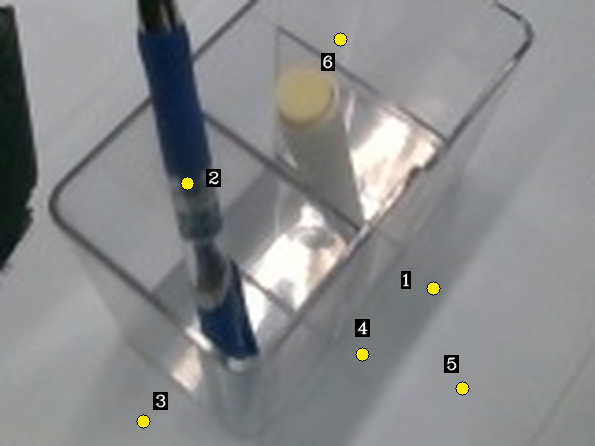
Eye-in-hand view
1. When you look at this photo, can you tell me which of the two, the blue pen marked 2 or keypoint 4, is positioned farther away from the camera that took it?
Keypoint 4
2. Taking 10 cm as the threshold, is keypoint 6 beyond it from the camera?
Yes
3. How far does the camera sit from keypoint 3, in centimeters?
About 26.1 cm
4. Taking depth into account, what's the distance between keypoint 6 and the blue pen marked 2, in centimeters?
About 8.9 cm
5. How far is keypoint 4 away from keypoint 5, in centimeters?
About 3.4 cm
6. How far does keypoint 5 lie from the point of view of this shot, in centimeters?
About 26.9 cm
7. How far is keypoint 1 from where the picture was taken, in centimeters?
About 28.2 cm
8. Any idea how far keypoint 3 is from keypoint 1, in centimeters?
About 10.5 cm
